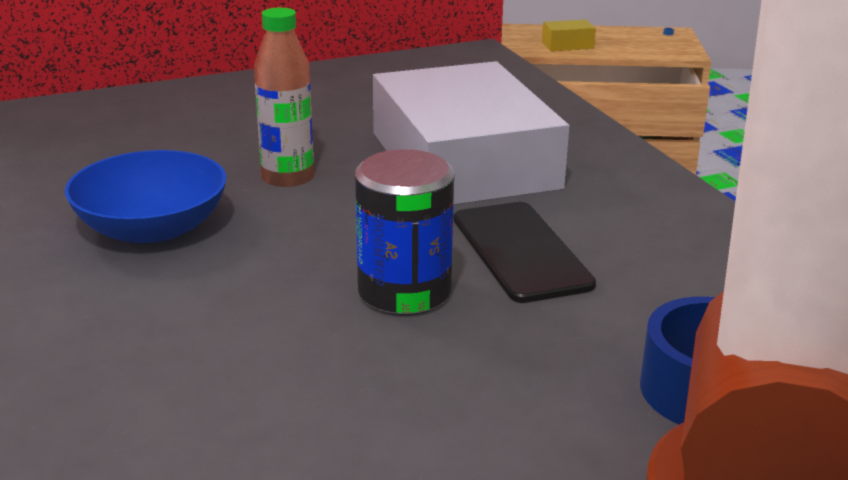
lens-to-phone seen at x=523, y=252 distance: 0.890 m
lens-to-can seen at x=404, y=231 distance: 0.779 m
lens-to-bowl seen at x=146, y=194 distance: 0.973 m
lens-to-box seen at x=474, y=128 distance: 0.971 m
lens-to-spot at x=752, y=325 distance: 0.530 m
